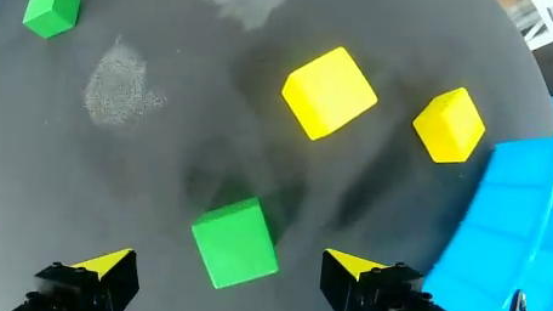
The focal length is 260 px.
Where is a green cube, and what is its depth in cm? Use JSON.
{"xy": [234, 244], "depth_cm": 9.6}
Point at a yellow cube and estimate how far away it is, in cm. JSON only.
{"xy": [329, 92], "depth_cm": 9.5}
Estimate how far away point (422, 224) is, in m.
0.120
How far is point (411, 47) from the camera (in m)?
0.121
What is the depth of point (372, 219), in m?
0.123
